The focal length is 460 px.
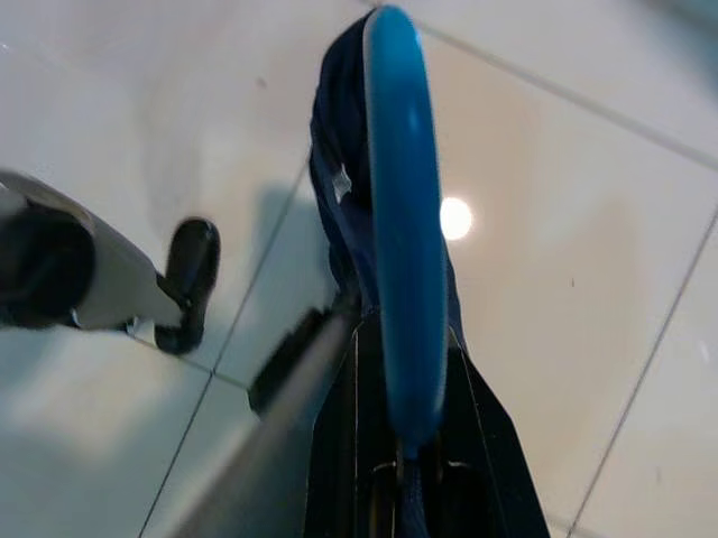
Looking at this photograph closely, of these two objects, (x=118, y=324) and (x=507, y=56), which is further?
(x=507, y=56)

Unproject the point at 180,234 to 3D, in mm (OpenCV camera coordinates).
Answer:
(-250, -36, 625)

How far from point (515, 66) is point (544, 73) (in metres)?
0.04

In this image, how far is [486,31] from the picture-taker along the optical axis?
630mm

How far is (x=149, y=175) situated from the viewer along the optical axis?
630 mm

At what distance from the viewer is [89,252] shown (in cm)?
34.4

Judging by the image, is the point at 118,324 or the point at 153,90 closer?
the point at 118,324

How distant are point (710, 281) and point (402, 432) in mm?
771

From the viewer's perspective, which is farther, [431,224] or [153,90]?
[153,90]

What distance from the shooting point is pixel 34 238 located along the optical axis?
0.30 metres

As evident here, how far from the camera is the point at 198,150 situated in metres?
0.62

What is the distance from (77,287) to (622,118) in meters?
0.70

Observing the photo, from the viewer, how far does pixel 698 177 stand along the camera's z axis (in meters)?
0.64

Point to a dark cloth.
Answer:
(337, 202)

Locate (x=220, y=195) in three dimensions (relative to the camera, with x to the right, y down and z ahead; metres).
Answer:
(-0.195, -0.092, 0.630)

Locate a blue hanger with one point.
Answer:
[398, 202]

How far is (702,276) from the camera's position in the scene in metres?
0.65

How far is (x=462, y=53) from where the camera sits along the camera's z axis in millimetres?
631

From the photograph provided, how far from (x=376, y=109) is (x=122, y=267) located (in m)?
0.40
